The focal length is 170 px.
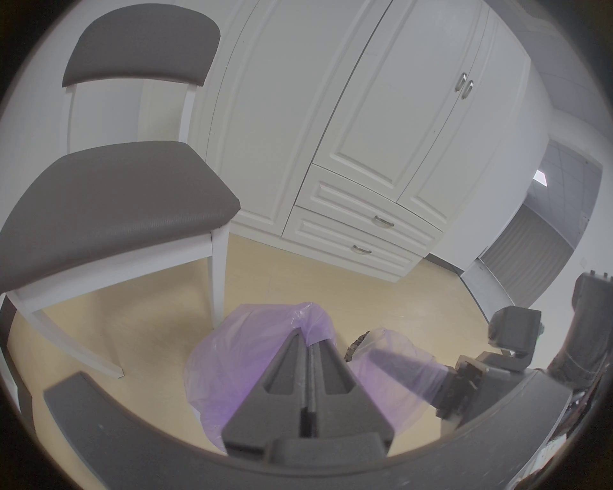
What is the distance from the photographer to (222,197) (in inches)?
7.78

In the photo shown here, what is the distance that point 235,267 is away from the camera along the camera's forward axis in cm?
64.7

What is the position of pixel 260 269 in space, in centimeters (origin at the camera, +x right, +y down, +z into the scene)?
(-19.8, 10.0, 69.1)

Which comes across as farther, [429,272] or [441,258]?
[441,258]

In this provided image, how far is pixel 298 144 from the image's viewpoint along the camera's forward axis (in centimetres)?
52.7

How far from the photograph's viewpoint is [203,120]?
1.490 ft

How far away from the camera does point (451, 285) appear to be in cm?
143.7

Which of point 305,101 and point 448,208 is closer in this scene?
point 305,101

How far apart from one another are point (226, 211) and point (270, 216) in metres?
0.538

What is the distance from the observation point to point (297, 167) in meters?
0.578

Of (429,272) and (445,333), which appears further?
(429,272)

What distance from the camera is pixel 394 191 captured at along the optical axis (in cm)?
62.3

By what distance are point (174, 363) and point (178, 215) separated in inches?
17.51

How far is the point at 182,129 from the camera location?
0.314 metres

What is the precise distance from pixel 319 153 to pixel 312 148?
0.095 ft

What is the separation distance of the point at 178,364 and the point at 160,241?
1.363 feet

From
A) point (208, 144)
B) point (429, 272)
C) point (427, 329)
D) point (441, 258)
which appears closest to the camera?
point (208, 144)

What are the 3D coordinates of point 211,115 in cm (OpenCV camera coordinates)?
(-33.9, -46.8, 44.6)

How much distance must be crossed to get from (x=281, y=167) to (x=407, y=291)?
1.066 meters

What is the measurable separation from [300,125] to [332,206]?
333 mm

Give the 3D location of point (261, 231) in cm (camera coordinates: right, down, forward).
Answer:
(-21.4, -6.8, 77.0)

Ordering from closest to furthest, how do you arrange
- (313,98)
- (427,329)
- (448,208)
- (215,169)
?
(313,98) < (215,169) < (448,208) < (427,329)

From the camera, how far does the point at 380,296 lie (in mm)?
849
